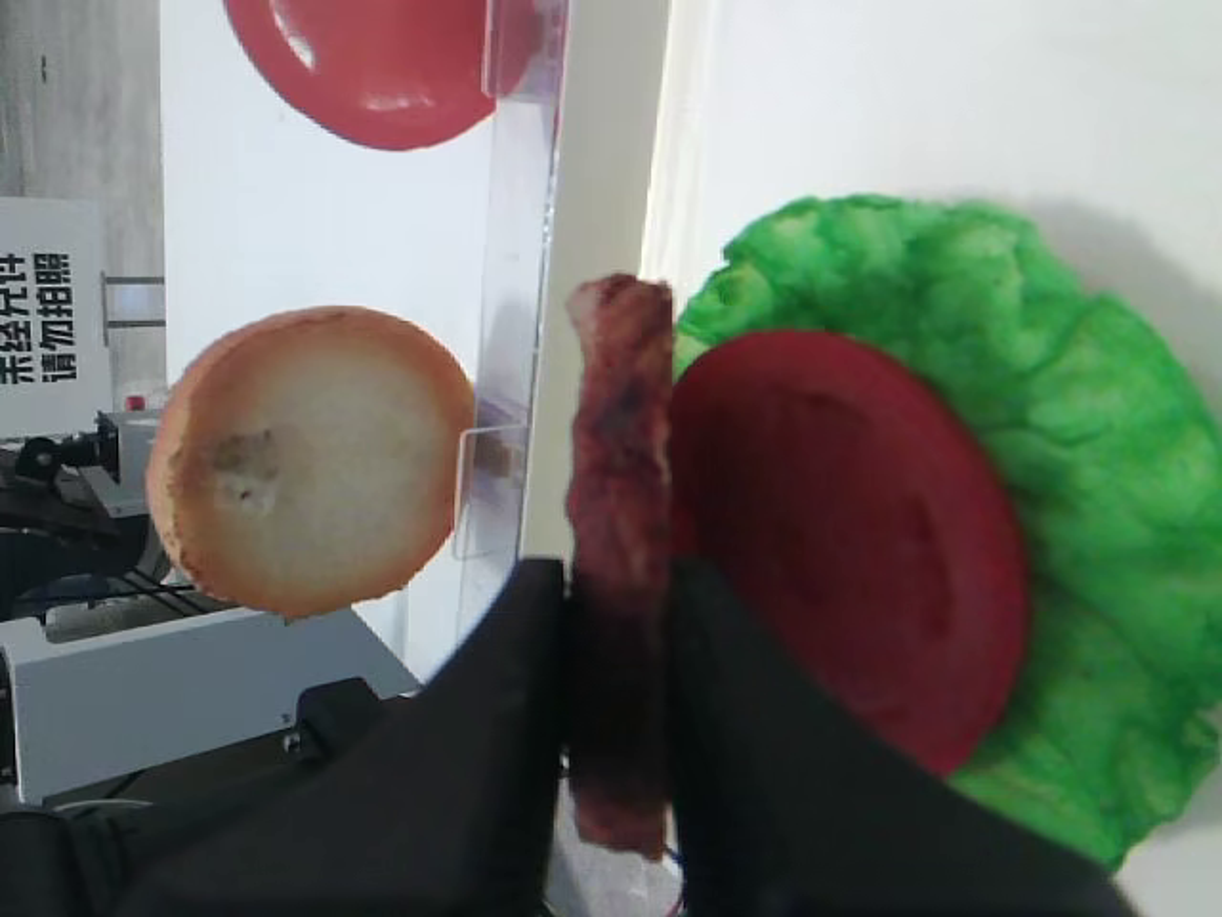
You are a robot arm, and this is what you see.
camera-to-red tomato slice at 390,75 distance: 23.4 cm
